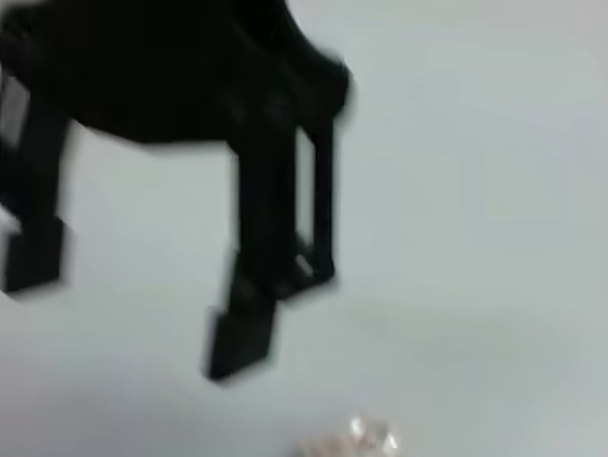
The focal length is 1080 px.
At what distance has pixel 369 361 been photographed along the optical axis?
374 mm

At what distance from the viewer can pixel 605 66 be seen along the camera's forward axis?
50.2 centimetres

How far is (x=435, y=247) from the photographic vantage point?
1.359ft

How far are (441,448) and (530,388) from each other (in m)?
0.043

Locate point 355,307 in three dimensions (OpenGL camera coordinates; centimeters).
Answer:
(1.9, -2.8, -38.8)

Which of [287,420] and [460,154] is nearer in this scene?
[287,420]

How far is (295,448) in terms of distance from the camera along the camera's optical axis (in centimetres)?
34.6

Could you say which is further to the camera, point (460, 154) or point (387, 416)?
point (460, 154)

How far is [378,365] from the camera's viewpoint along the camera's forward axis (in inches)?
14.70

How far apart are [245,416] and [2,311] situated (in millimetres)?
90

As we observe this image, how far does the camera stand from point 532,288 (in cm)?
40.9

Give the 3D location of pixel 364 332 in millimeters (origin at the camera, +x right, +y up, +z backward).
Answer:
(21, -37, -382)

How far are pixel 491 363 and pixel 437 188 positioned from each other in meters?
0.083

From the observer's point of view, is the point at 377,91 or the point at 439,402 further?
the point at 377,91

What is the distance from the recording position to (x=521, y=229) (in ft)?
1.403

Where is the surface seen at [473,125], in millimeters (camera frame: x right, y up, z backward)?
(70, 42, -463)

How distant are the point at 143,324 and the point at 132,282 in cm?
1.8

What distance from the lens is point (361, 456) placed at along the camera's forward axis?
34.2 cm

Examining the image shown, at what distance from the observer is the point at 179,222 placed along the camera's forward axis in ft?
1.313

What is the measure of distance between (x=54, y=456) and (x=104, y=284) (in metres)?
0.070

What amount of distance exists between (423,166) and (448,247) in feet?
0.137
